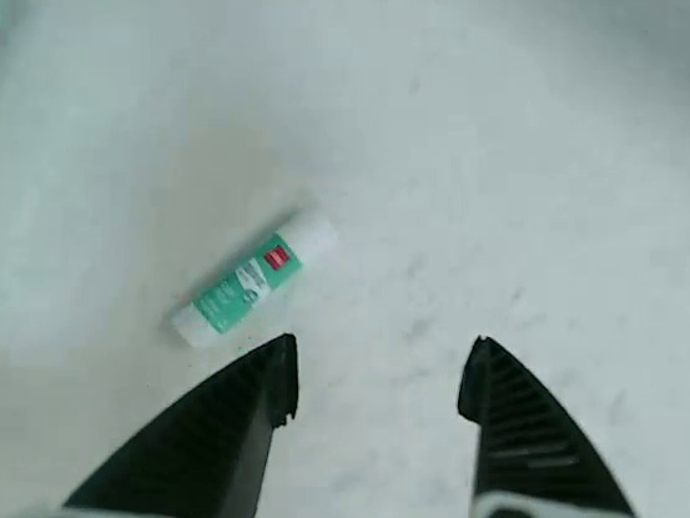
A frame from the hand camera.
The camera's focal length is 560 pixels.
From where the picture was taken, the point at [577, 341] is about 10.4 in away.
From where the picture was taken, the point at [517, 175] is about 11.0 in away.
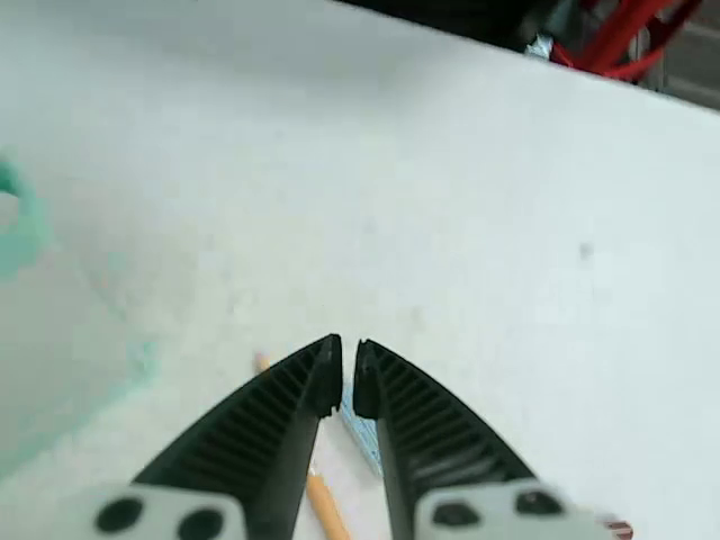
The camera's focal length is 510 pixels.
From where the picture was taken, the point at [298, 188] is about 14.6 in away.
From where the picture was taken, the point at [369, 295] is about 13.9 in away.
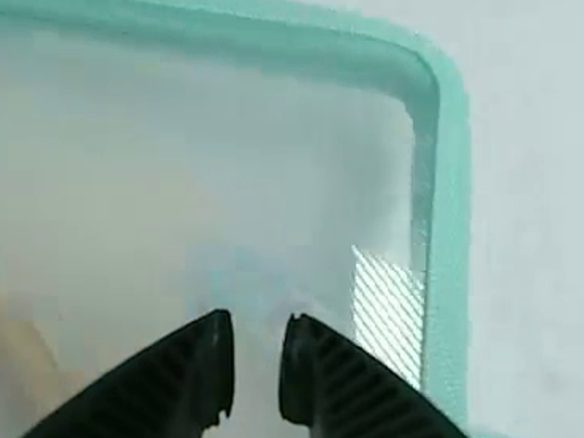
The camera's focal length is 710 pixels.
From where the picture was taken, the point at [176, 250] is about 8.0 in away.
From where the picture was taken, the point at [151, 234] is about 8.0 in away.
